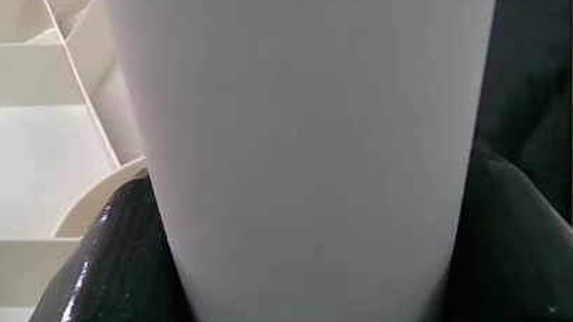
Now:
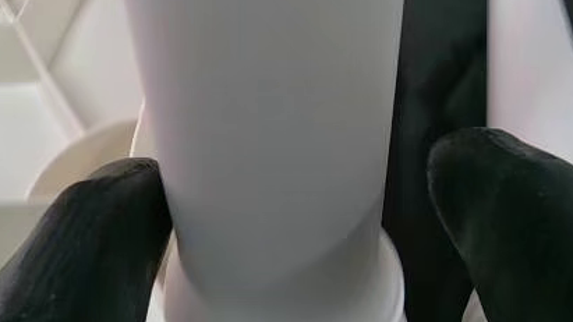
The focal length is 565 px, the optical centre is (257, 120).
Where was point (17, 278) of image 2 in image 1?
on the gripper
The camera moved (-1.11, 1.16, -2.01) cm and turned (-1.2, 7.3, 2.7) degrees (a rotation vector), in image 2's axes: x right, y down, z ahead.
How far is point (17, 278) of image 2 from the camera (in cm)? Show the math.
Match in image 1: it moves with the camera, so can't triangulate
Depth: about 6.2 cm
